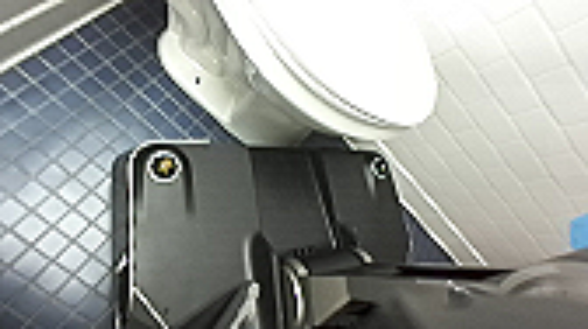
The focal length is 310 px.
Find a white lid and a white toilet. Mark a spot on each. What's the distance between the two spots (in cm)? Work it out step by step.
White lid: pixel (351, 40), depth: about 59.2 cm
White toilet: pixel (295, 68), depth: about 53.8 cm
Gap in the image plane: about 12.9 cm
Depth gap = 59.2 - 53.8 = 5.4 cm
Distance = sqrt(gap in the image plane^2 + depth gap^2) = sqrt(12.9^2 + 5.4^2) = 14.0 cm
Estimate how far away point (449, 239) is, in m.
1.293
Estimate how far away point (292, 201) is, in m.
0.707
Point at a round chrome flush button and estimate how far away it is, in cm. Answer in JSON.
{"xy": [162, 169], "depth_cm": 53.4}
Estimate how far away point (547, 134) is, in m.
0.781
